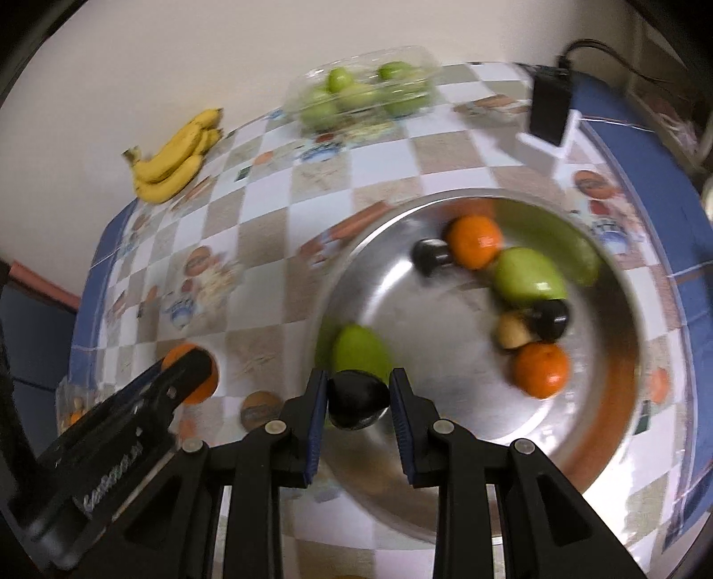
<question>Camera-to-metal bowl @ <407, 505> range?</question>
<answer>13.2 centimetres</answer>
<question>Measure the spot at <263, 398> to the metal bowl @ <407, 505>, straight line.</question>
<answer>13.8 centimetres</answer>
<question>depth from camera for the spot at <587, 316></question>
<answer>14.5 centimetres</answer>
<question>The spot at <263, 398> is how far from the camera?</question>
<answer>20.6 centimetres</answer>
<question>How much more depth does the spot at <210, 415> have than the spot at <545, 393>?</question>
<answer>9.4 centimetres</answer>
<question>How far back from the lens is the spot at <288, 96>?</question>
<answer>27.1 centimetres</answer>
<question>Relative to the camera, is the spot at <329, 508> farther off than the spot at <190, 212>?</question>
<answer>nope</answer>
